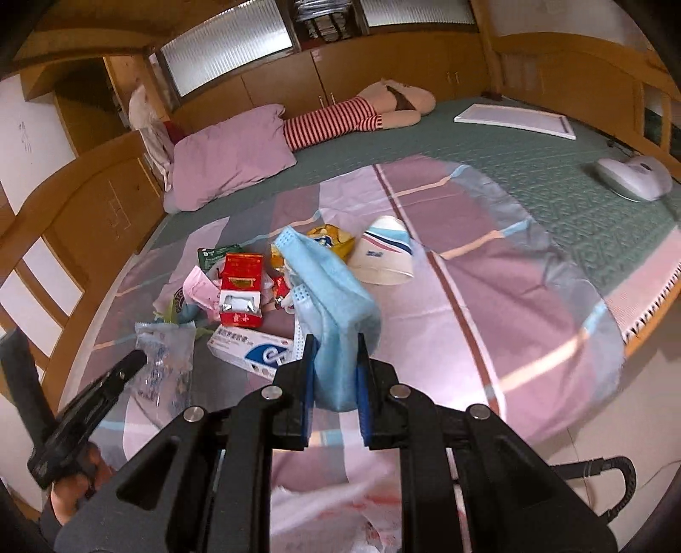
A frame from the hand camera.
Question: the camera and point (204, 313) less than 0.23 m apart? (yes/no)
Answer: no

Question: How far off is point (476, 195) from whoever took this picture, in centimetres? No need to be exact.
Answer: approximately 42 cm

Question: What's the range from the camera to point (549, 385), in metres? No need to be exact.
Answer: approximately 0.18 m

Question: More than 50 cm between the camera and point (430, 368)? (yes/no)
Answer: no

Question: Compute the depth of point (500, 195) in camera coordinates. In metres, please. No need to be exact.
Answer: approximately 0.39 m

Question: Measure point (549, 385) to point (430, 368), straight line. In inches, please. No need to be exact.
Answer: approximately 5 in

